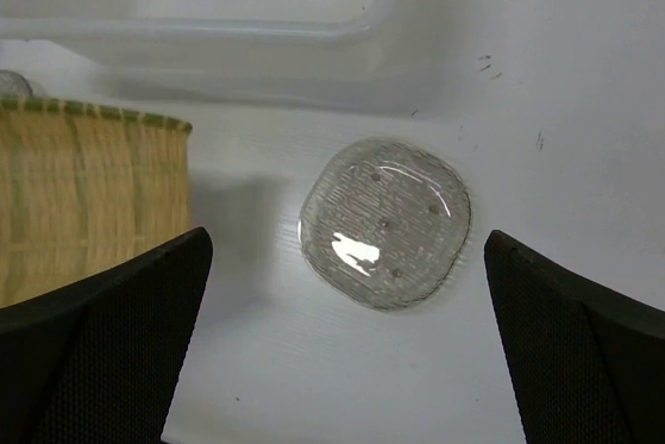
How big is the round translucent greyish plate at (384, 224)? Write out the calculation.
True size ≈ 14.6 cm
Edges: (345, 293), (424, 153)
Size in the image = √((424 - 345)² + (293 - 153)²) = 161 px
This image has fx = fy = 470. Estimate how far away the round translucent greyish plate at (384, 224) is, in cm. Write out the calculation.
Distance from the camera = focal length · true size / size in the image = 470 · 14.6 / 161 = 42.6 cm
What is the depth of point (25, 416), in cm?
6.9
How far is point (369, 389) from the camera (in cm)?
39.1
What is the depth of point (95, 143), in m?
0.35
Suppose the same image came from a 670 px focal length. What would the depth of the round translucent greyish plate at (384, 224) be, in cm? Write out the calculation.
Distance from the camera = focal length · true size / size in the image = 670 · 14.6 / 161 = 60.8 cm
